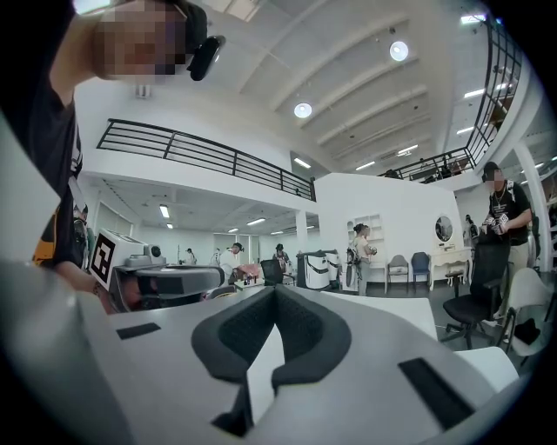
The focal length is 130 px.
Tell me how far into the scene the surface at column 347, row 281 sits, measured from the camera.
8.4ft or so.
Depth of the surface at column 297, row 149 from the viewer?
The camera is 13.7ft from the surface at column 297, row 149.
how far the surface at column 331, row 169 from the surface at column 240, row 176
About 13.5ft, straight-line.
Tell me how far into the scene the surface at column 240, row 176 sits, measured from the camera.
Estimated at 9.2ft.
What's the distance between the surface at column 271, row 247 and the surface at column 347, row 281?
Roughly 12.7ft.
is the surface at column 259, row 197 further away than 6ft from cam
Yes.
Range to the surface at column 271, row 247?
That's 19.7ft.
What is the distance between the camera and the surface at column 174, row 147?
It's roughly 5.9ft from the lens.
